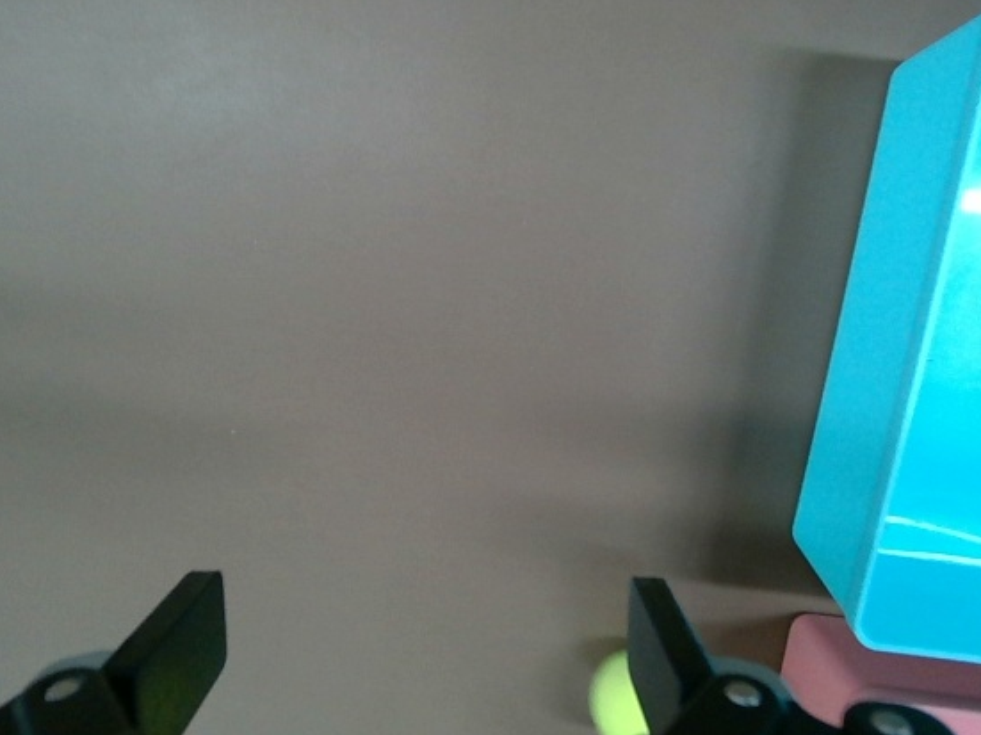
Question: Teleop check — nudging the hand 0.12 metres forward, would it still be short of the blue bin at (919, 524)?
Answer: Yes.

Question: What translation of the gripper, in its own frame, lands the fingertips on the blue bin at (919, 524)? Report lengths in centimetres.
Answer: 29.8 centimetres right / 9.0 centimetres down / 26.4 centimetres forward.

